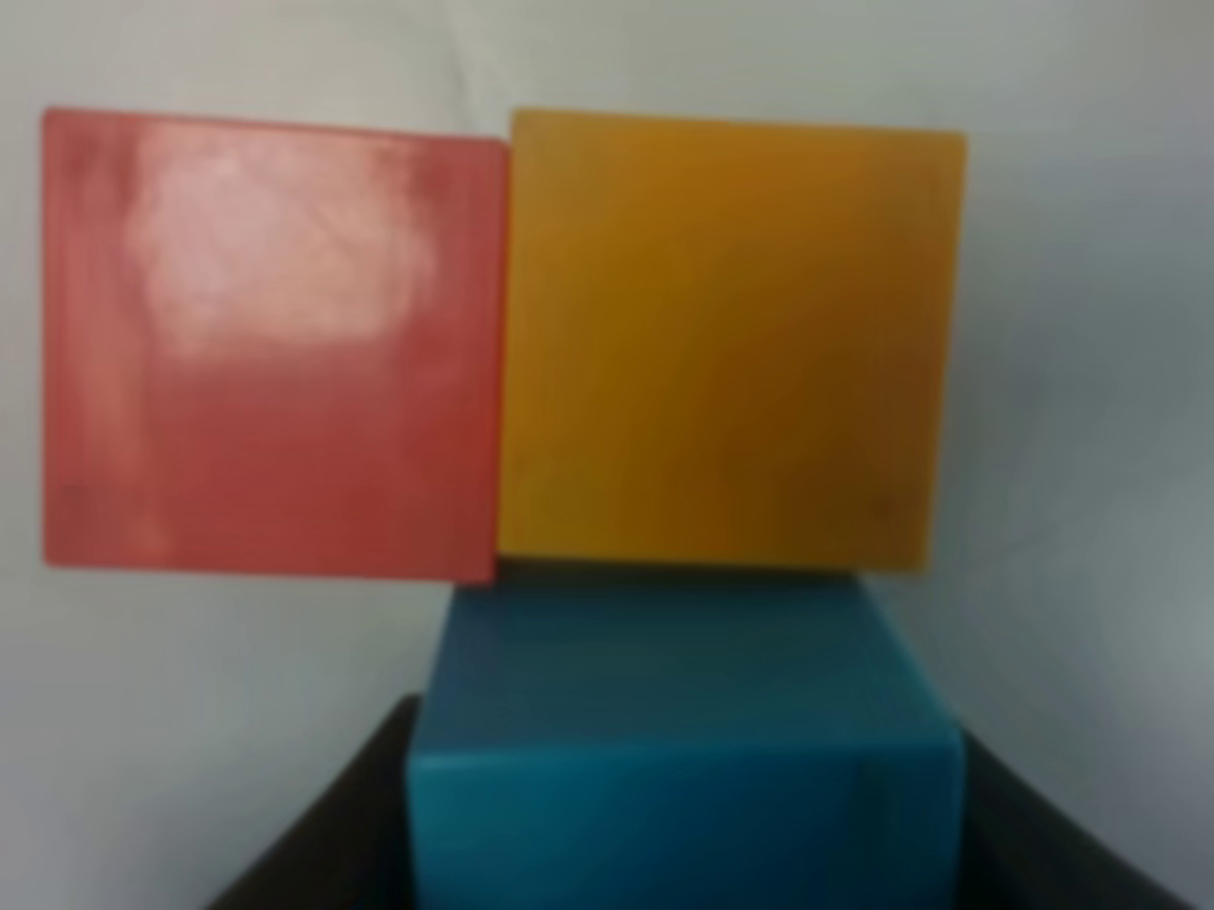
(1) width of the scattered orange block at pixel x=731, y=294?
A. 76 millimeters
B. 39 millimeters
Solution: B
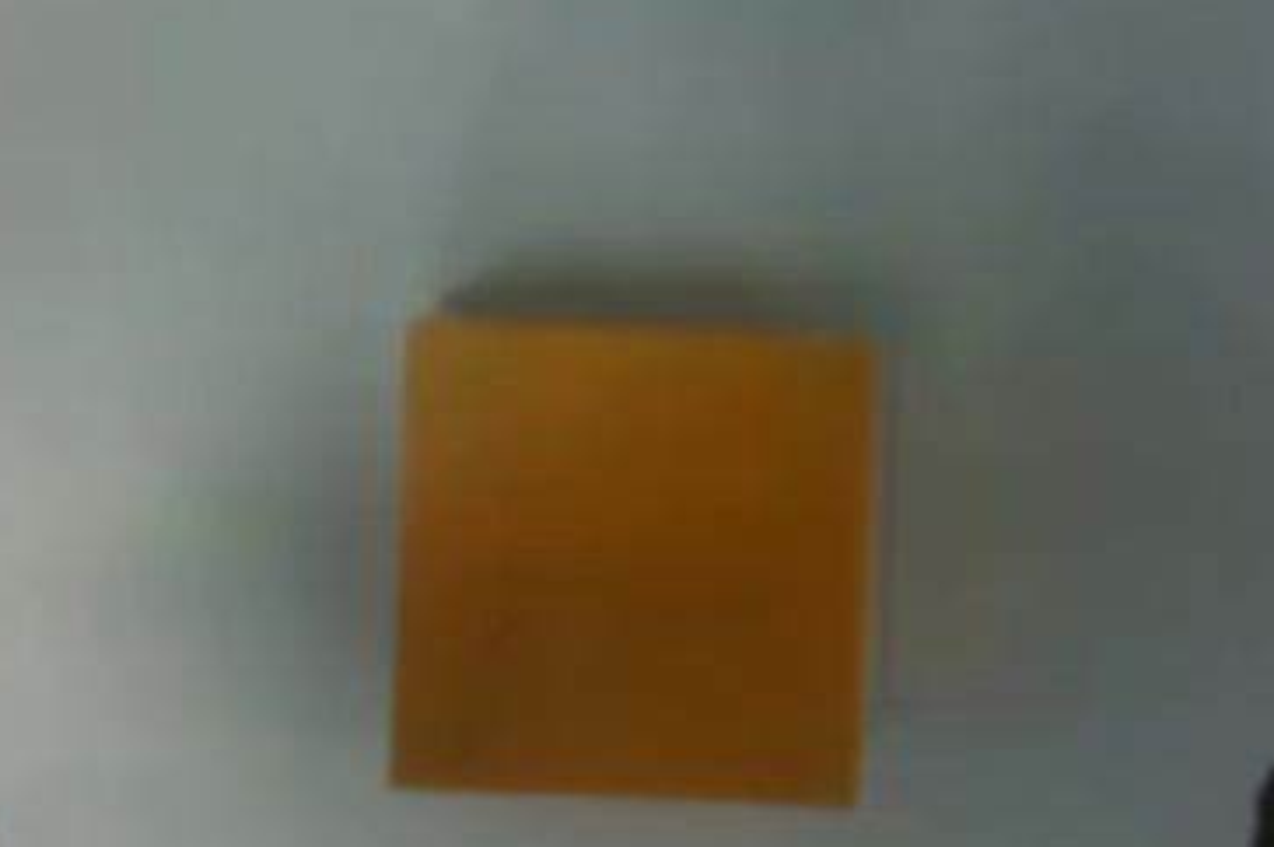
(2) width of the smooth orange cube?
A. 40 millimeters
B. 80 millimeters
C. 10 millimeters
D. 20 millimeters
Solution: A
